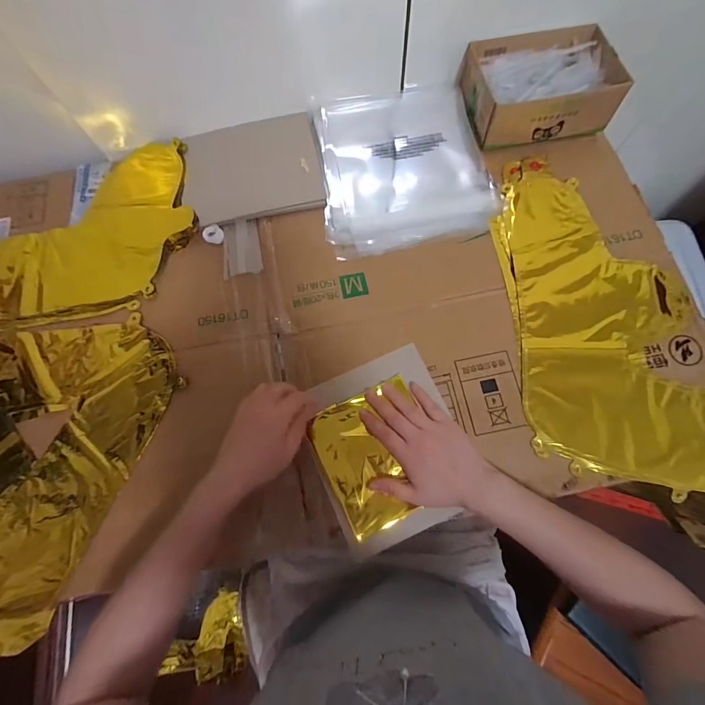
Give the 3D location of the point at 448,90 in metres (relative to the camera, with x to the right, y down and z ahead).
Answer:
(0.148, -0.403, 0.592)

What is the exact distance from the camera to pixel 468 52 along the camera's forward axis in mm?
543

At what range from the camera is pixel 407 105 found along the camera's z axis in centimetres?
62.1

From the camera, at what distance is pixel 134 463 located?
1.438ft

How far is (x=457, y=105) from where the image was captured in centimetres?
59.9

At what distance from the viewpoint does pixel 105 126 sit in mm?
537

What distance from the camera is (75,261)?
20.31 inches

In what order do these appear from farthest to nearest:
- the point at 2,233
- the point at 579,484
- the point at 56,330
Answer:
the point at 2,233 > the point at 56,330 > the point at 579,484

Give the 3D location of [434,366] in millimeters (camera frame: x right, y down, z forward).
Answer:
(98, 17, 462)

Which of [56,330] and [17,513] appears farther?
[56,330]

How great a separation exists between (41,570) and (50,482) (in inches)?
3.57

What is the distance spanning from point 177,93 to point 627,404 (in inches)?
28.03

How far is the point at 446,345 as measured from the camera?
47.2cm

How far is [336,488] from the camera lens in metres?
0.427

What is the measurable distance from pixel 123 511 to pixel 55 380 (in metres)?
0.184

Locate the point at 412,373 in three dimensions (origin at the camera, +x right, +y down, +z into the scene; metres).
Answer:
(0.072, 0.025, 0.457)

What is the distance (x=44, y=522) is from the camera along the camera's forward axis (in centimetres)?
42.8

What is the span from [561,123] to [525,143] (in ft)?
0.158

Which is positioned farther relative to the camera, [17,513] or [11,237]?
[11,237]

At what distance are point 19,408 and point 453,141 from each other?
0.714 metres

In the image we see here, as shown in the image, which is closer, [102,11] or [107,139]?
[102,11]

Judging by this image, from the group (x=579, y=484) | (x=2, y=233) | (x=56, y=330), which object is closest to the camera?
(x=579, y=484)

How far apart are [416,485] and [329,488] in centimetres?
9.6
